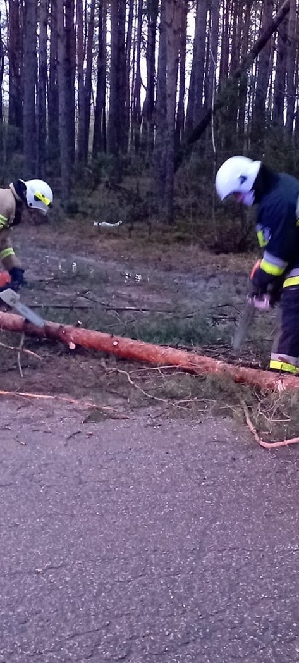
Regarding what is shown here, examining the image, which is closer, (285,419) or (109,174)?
(285,419)

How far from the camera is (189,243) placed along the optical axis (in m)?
16.7

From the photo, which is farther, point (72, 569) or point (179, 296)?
point (179, 296)

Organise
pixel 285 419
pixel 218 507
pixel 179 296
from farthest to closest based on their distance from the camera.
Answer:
pixel 179 296
pixel 285 419
pixel 218 507

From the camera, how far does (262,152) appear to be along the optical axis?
1503 centimetres

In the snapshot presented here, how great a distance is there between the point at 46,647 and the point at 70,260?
11431 mm

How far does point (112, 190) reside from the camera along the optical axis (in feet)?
66.0

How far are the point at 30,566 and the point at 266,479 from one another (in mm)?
1609

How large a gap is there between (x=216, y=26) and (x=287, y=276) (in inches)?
789

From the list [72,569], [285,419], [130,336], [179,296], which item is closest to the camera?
[72,569]

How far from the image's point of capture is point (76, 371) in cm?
768

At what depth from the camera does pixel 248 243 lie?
16079 millimetres

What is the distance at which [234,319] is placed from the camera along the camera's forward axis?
9.08 metres

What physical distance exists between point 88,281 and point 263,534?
800cm

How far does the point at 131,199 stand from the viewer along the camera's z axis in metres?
19.4

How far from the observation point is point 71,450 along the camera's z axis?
220 inches

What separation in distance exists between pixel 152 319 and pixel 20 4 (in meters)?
30.1

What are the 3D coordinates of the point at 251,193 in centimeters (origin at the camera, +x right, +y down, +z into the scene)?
(73, -98, 645)

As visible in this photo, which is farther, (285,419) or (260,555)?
(285,419)

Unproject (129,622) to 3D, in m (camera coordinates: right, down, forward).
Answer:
(-0.08, 1.12, 3.50)

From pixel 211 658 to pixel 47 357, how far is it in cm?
509

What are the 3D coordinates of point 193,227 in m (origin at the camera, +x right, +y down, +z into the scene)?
(0.85, -2.02, 17.49)

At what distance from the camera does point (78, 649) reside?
3.32 meters
